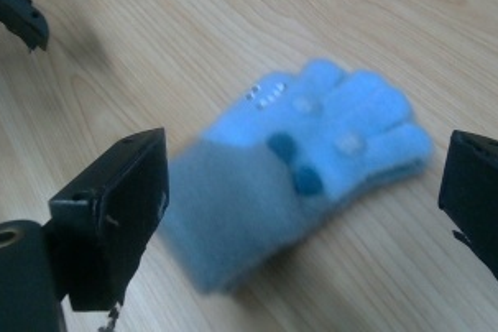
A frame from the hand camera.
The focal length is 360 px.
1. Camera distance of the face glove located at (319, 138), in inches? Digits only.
6.5
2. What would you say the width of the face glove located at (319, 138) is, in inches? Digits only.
2.8
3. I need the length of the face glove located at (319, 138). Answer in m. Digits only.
0.131
